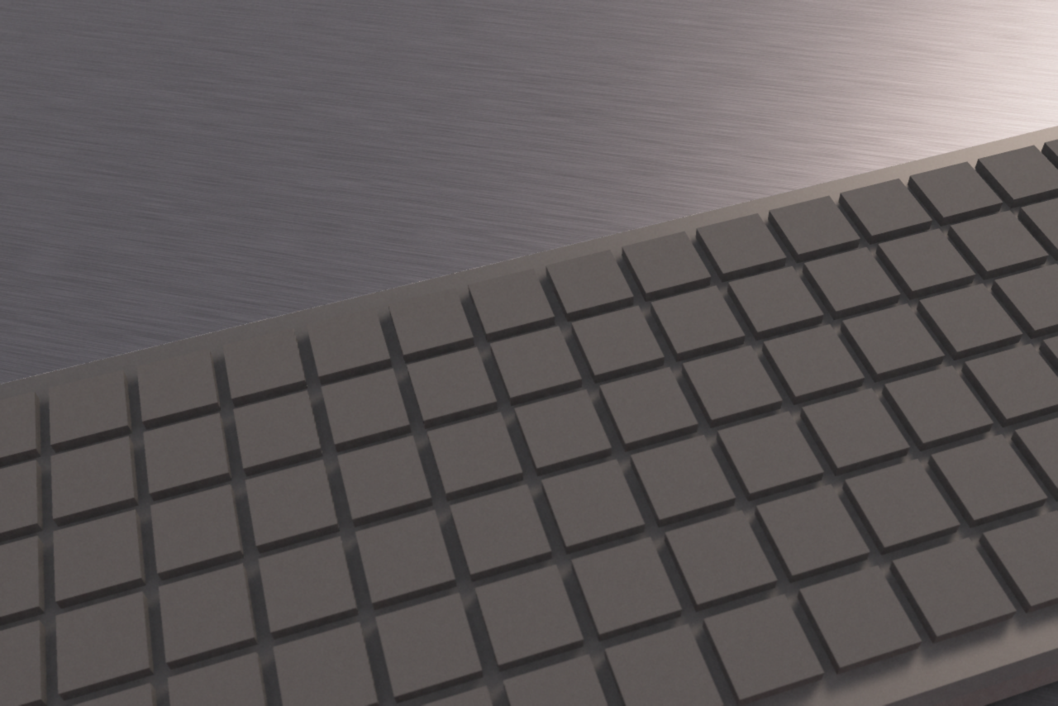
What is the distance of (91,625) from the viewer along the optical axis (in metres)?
0.206

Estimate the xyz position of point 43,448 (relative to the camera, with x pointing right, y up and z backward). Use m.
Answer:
(-0.103, -0.020, -0.236)

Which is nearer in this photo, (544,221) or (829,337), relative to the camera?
(829,337)

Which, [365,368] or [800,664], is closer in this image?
[800,664]

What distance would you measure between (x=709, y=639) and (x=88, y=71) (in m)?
0.264

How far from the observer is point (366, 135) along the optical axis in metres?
0.321

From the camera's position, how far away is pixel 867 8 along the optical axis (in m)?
0.353

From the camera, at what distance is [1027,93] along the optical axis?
0.322m

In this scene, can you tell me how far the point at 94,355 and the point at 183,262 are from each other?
1.37 inches

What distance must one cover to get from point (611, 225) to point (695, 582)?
0.116m

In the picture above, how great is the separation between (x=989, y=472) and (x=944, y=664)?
0.042m

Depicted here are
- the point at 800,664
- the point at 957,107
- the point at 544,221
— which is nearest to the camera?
the point at 800,664

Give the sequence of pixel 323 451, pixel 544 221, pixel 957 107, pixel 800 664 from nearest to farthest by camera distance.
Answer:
1. pixel 800 664
2. pixel 323 451
3. pixel 544 221
4. pixel 957 107

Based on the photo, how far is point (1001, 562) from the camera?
0.680ft

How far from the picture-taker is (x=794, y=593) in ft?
0.682

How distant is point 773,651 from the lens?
198mm

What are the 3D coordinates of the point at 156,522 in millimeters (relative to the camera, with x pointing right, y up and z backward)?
(-74, -34, -220)

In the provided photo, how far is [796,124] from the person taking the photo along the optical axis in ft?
1.041

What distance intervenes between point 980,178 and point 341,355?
6.37 inches

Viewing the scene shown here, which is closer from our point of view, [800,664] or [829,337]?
[800,664]

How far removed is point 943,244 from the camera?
0.855 feet

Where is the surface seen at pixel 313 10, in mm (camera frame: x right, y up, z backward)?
(-71, 112, -364)

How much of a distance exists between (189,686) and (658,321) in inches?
4.85
